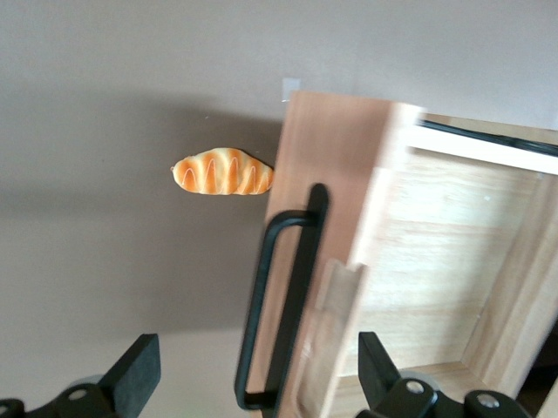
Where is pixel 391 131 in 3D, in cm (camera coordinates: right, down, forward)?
(5.4, -4.1, 16.6)

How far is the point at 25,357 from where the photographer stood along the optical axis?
460mm

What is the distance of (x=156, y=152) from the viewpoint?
1.396 ft

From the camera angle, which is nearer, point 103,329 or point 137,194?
point 137,194

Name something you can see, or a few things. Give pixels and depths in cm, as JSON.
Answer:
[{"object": "small bread-shaped toy", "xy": [222, 171], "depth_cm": 42.4}, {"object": "handle", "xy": [283, 305], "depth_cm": 24.6}]

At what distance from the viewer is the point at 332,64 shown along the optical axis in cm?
46.0

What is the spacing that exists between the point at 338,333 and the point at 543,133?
0.312 meters

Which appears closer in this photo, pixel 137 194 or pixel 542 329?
pixel 542 329

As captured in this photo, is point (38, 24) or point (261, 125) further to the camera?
point (261, 125)

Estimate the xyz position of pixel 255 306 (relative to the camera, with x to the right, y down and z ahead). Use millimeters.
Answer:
(-18, 64, 236)

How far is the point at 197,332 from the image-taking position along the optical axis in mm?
539

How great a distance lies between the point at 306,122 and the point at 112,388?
19.8 cm

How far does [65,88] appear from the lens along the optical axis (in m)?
0.370

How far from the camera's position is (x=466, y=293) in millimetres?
396

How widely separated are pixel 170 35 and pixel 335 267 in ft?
1.111

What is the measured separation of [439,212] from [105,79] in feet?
1.275

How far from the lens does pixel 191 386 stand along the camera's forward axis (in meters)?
0.572

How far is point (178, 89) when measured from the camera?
408 millimetres
